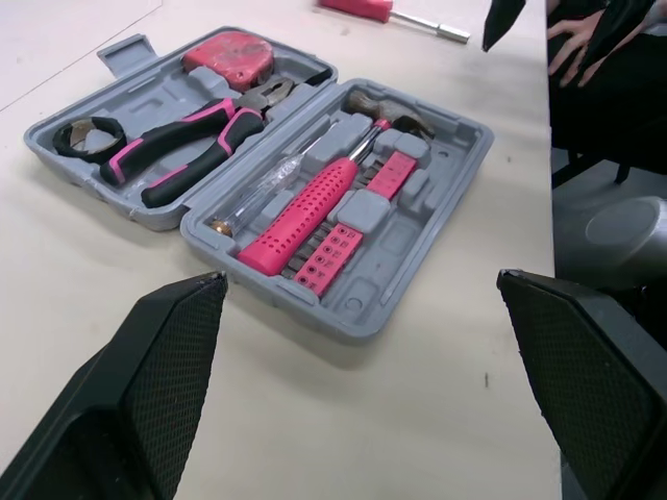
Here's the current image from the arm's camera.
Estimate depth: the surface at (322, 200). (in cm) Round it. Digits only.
23
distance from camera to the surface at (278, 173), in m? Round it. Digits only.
0.25
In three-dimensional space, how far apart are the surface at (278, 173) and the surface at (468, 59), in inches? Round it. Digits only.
10
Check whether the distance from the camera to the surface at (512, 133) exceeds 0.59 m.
No.
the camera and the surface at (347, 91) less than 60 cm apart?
Yes.
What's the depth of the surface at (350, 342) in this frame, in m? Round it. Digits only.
0.18
